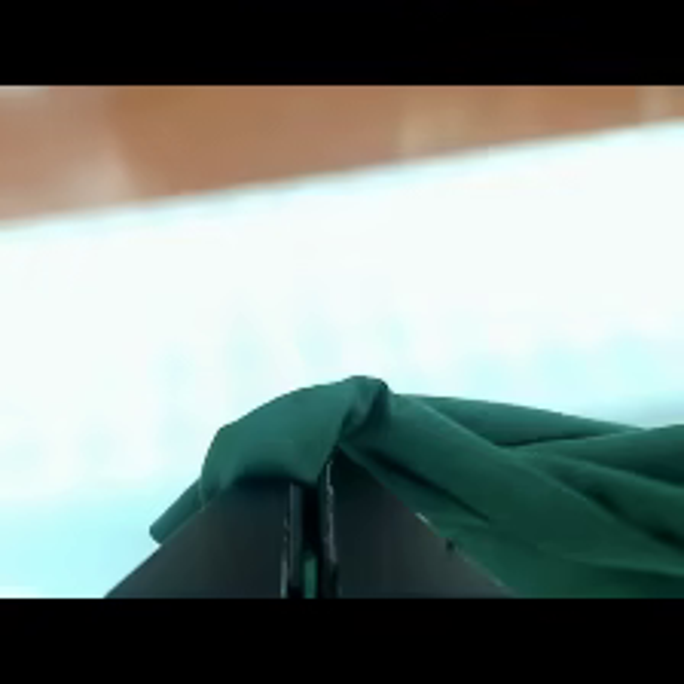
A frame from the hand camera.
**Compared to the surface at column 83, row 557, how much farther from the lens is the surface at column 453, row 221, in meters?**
0.195 m

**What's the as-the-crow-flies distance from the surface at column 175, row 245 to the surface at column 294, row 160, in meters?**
0.188 m

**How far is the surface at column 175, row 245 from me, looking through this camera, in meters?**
0.838 m

